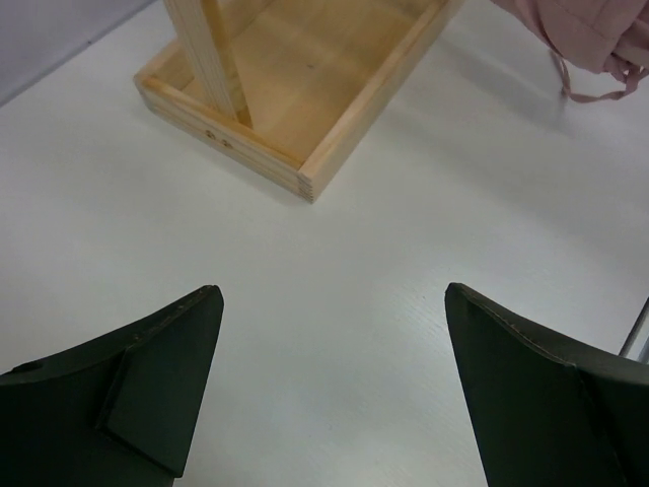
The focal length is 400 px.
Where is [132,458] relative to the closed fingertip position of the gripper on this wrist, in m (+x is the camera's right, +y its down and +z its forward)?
(-0.044, 0.027, -0.064)

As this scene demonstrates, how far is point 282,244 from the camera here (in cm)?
40.8

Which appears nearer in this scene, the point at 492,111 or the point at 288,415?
the point at 288,415

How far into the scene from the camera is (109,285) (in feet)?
1.279

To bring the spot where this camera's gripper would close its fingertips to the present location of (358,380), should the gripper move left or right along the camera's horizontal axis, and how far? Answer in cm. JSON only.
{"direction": "right", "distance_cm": 2.5}

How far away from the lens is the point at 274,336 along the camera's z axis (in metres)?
0.370

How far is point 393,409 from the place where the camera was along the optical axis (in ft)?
1.131

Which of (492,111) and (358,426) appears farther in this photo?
(492,111)

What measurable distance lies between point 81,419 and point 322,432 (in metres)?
0.301

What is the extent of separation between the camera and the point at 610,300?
0.384m

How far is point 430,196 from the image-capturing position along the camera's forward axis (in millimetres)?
432

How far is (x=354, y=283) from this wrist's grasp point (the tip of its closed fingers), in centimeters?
24.4

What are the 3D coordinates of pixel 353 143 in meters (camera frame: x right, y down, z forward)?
(0.026, -0.112, 0.440)

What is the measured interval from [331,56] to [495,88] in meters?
0.213

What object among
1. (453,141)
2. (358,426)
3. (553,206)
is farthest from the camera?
(453,141)

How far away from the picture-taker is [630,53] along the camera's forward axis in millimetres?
330

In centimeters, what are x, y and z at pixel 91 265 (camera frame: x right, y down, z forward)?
(-24.1, 2.2, 39.8)

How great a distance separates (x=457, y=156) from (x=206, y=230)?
0.956 feet

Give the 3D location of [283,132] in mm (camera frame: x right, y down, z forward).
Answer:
(-54, -130, 462)

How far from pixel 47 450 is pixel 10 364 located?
0.394 meters

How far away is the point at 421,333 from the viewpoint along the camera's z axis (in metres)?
0.371

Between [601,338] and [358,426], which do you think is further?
[601,338]

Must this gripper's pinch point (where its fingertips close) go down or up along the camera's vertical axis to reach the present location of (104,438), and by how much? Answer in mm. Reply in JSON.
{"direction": "down", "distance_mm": 18}

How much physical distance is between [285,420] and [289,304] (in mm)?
103

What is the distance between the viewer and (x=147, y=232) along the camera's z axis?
0.413 metres

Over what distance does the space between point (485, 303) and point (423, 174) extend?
0.343m

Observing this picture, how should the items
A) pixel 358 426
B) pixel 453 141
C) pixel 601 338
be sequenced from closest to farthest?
pixel 358 426
pixel 601 338
pixel 453 141
